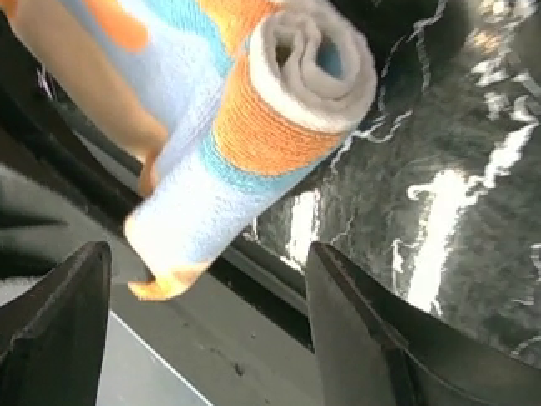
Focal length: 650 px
The left/right gap between the gripper fingers and the towel at (202, 54) measures 2 mm to the left.
Along the camera's viewing axis, the towel at (202, 54) is 216 mm out.
